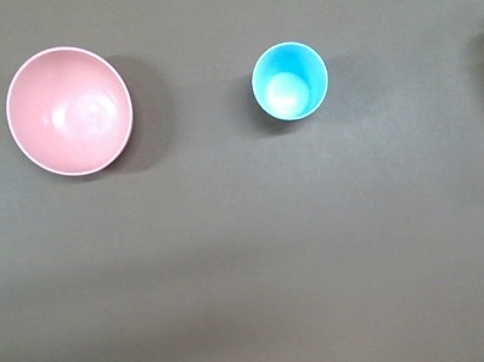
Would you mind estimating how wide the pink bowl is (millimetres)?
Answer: around 134 millimetres
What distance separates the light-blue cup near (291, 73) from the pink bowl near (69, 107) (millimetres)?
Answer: around 258 millimetres
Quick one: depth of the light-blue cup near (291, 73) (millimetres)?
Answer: around 545 millimetres
